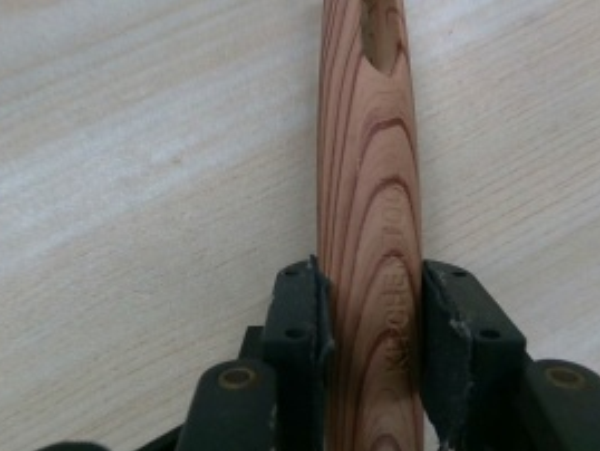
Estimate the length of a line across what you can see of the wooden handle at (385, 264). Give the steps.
Real span ≈ 1.9 cm
Edge pixels: (322, 266), (420, 263)
Span in the image = sqrt((420 - 322)^2 + (266 - 263)^2) = 98 px
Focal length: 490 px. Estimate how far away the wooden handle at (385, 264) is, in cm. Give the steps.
Depth = focal length * real span / span in the image = 490 * 1.9 / 98 = 9.5 cm
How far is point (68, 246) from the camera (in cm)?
11.4
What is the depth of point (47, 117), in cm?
11.3
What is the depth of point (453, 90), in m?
0.120
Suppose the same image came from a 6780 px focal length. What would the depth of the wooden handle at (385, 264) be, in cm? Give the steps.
Depth = focal length * real span / span in the image = 6780 * 1.9 / 98 = 131.4 cm
